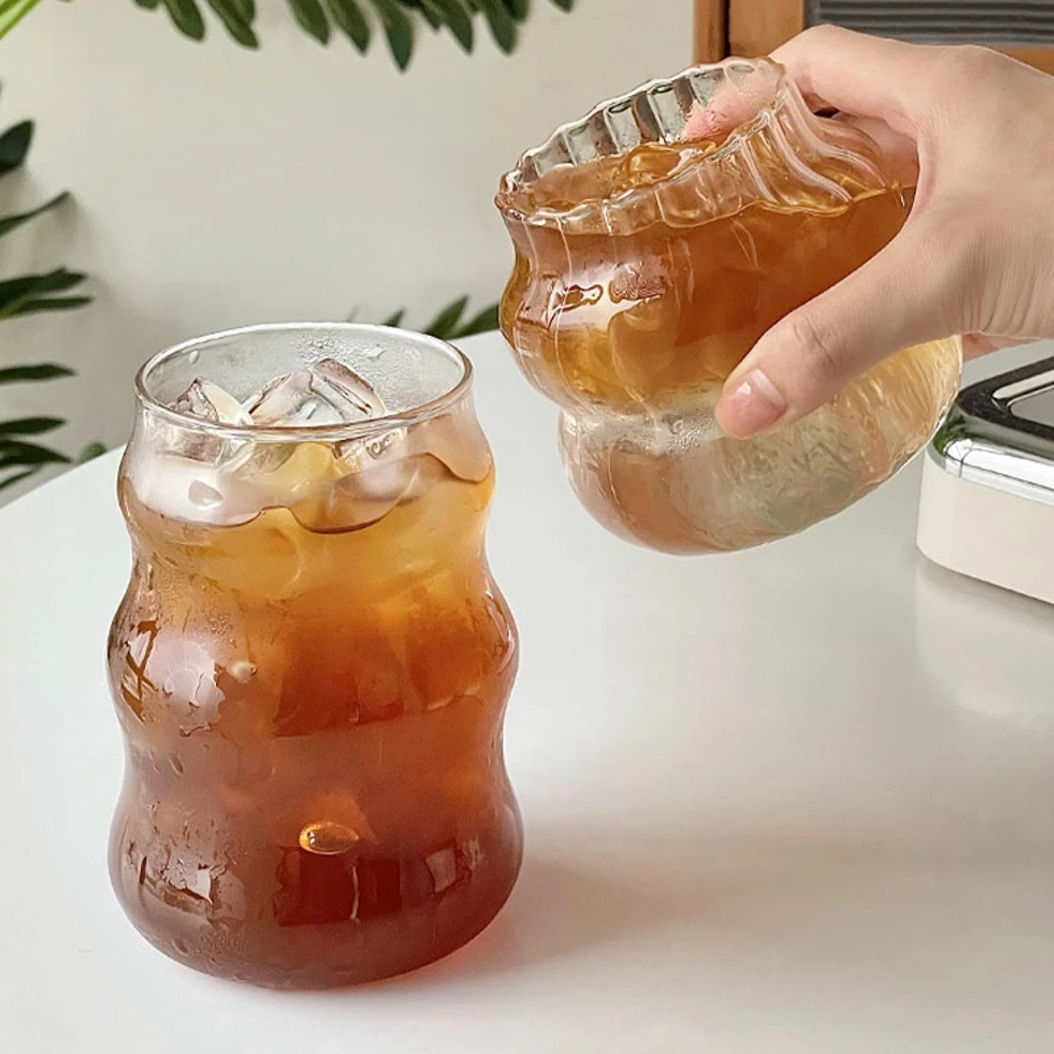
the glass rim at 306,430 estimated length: 6.2 cm
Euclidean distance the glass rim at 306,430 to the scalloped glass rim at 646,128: 14.4 cm
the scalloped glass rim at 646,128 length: 7.0 cm
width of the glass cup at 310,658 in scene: 7.8 cm
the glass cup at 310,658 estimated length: 12.7 cm
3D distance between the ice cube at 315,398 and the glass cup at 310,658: 5.2 cm
